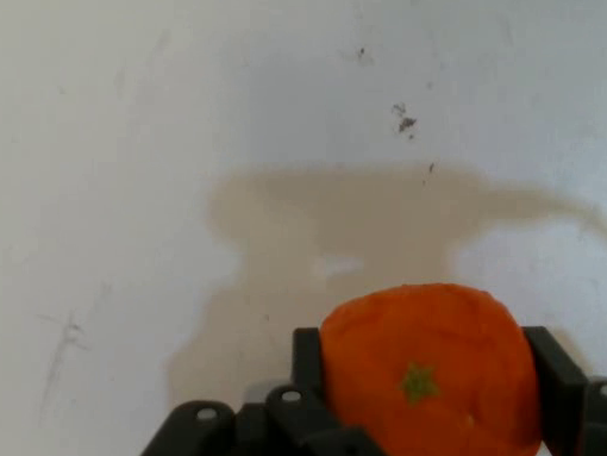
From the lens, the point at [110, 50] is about 27.2 centimeters away.
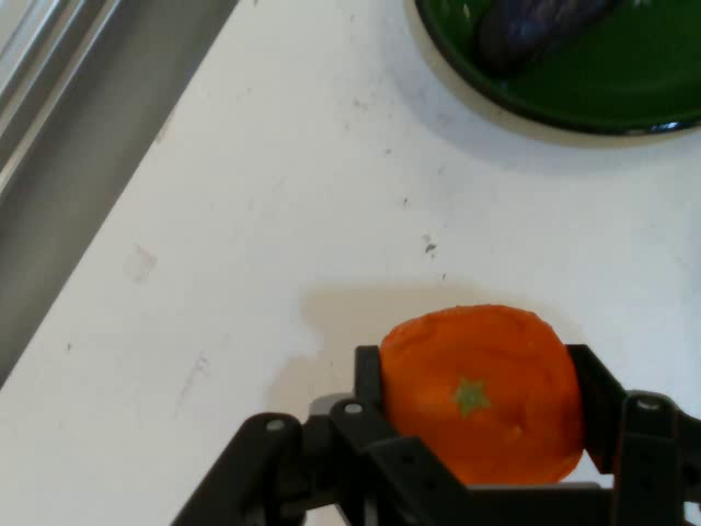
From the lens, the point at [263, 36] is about 40.5 centimeters away.
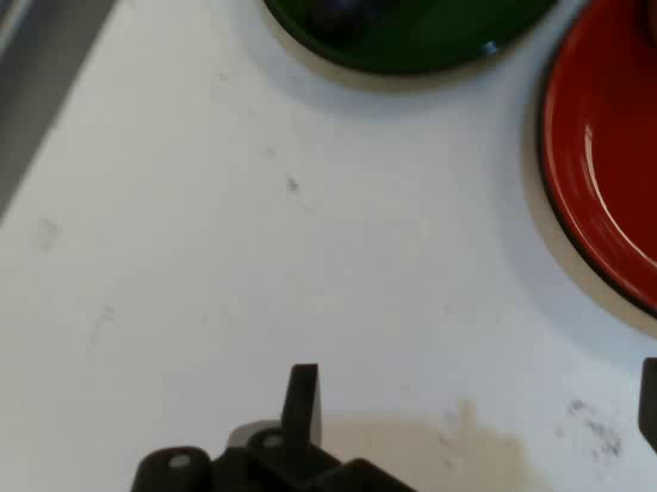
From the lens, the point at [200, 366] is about 45.8 centimeters away.
